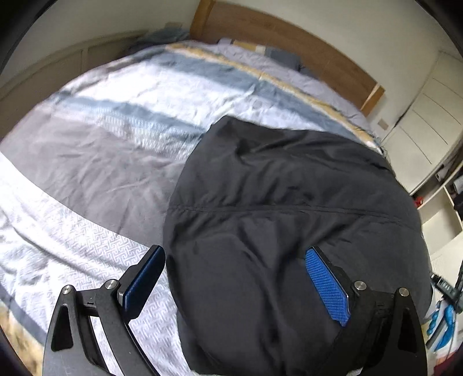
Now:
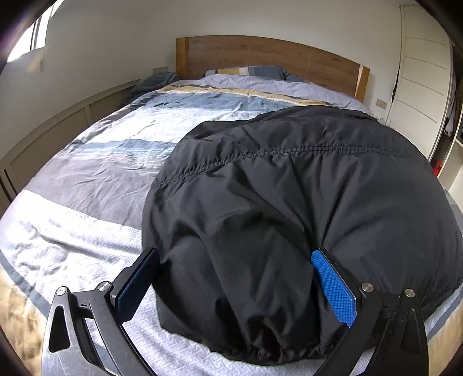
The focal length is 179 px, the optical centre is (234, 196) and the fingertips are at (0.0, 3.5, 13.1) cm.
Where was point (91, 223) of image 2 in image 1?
[75, 222]
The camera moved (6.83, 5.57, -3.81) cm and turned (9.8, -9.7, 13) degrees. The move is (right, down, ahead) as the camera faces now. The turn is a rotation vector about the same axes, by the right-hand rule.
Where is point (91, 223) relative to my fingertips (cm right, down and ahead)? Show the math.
Same point in image 1: (75, 222)
Lens distortion: too large to triangulate
Estimated depth ≈ 20.0 cm
Right of the camera ≈ -21.2 cm
Down from the camera ≈ 3.9 cm
From the fingertips = (right, down, depth) − fingertips = (-21.2, 3.9, 20.0) − (0.0, 3.5, 13.1) = (-21.2, 0.4, 6.9) cm
If I closed now, would that point be between the fingertips? no
